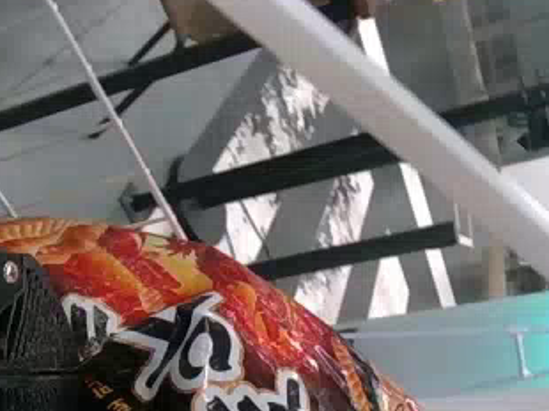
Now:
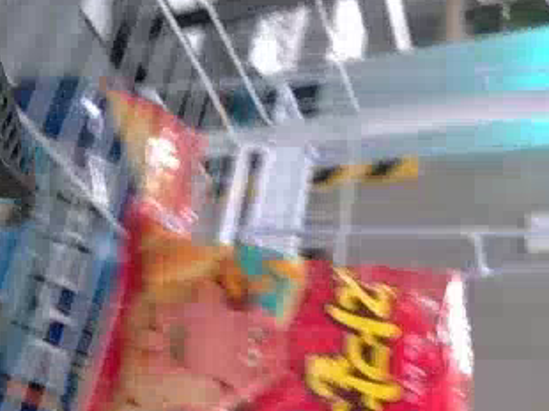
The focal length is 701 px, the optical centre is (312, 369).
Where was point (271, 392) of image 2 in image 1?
out of view
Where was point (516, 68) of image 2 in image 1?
out of view
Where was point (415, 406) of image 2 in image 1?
out of view
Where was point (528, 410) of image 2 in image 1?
out of view
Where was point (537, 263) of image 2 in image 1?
out of view
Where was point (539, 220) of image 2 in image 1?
out of view
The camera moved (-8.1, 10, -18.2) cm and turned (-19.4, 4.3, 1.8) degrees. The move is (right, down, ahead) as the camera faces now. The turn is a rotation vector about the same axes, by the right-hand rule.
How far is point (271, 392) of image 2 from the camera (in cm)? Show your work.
Match in image 1: out of view, so can't triangulate
Estimated depth ≈ 36.8 cm
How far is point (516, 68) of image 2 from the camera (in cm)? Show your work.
Match in image 1: out of view, so can't triangulate
Estimated depth ≈ 212.9 cm
